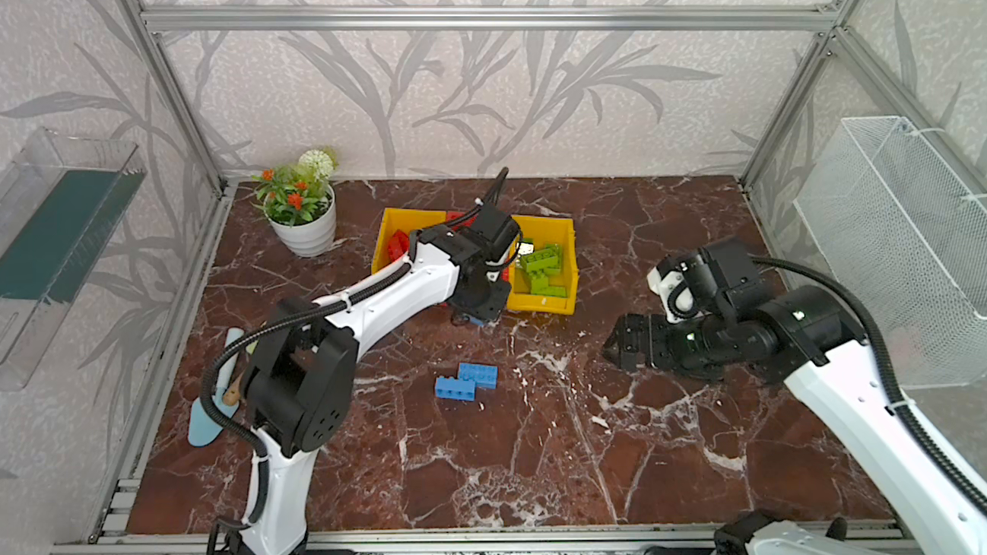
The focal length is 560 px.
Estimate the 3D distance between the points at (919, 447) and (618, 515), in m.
0.47
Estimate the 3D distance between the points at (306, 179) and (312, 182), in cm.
1.8
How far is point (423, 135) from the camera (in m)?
1.18
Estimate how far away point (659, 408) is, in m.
0.91
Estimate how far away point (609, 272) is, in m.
1.08
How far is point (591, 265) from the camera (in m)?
1.09
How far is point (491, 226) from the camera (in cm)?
74.6
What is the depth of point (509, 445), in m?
0.87
